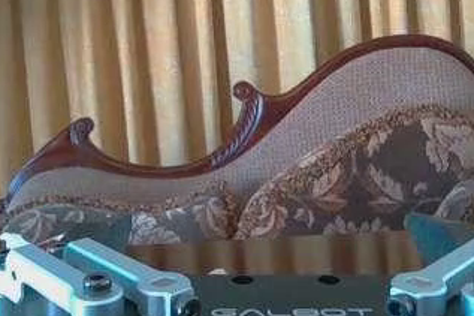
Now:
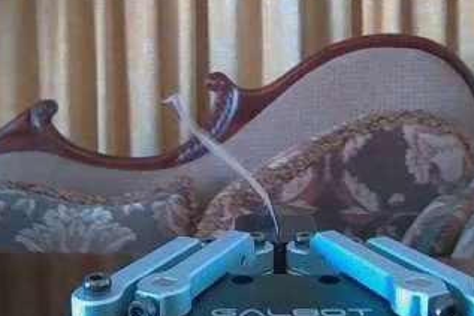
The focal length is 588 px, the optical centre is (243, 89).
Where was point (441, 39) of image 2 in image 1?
[448, 36]
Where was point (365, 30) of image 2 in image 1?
[375, 32]
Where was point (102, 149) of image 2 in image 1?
[133, 160]
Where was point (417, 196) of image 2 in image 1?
[439, 184]
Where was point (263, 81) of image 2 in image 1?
[283, 87]
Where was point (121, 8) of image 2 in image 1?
[142, 26]
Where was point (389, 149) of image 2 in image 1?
[410, 141]
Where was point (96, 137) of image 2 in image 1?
[126, 149]
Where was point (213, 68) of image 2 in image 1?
[235, 77]
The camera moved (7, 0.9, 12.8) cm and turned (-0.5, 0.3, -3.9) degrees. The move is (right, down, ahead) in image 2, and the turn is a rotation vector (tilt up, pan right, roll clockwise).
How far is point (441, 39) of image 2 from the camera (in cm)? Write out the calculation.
Same point in image 1: (448, 36)
Lens distortion: small
Without the rotation = (448, 36) rotated by (0.5, -0.3, 3.9) degrees = (448, 45)
Shift in x = 448 - 441 = 7 px, too small to triangulate
Estimated depth ≈ 227.8 cm
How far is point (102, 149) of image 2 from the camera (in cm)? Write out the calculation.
Same point in image 1: (133, 160)
Lens distortion: small
Without the rotation = (133, 160) rotated by (0.5, -0.3, 3.9) degrees = (126, 147)
Shift in x = 126 - 102 = 24 px
Pixels from centre = 126 - 243 = -117 px
Depth = (focal length * move right - pixels from centre * move ahead) / shift = (588 * 7 - (-117) * 12.8) / 24 = (4116 - (-1497.6)) / 24 = 5613.6 / 24 = 233.9 cm
